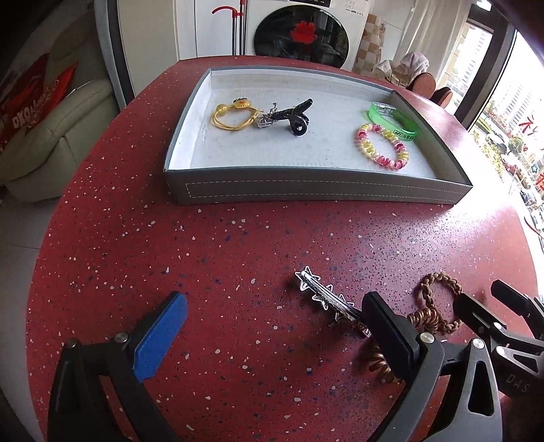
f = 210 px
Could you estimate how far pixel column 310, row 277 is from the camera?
12.3 cm.
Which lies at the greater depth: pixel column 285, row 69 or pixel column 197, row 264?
Pixel column 285, row 69.
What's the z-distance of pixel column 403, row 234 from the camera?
15.2 cm.
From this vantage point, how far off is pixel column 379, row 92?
25.2 cm.
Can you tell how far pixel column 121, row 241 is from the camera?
12.9 cm.
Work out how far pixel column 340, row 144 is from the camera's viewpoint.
19.0 cm.
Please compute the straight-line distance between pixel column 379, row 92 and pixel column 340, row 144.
18.3 cm.
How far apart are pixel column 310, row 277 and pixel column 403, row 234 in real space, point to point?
9.5 cm.
